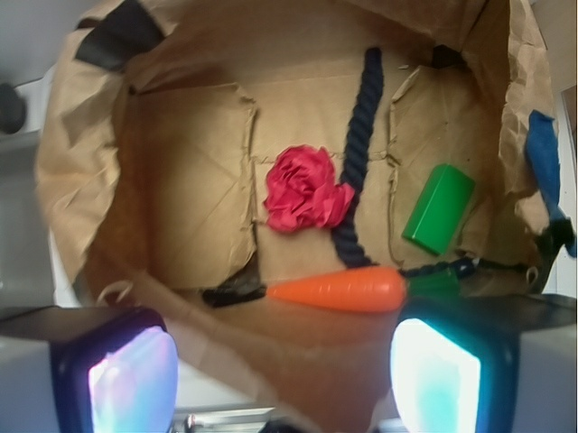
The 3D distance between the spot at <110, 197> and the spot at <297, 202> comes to 4.3 inches.
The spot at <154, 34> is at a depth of 5.4 inches.
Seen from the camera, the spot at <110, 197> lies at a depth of 5.3 inches.
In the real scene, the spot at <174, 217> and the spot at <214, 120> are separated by 3.2 inches, point to point.
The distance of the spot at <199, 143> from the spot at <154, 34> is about 3.7 inches.
